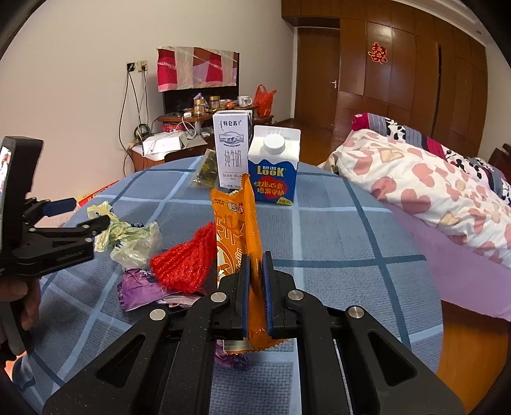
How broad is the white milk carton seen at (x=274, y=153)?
around 6.9 centimetres

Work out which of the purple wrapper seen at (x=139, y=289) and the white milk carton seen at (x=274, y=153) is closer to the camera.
the purple wrapper

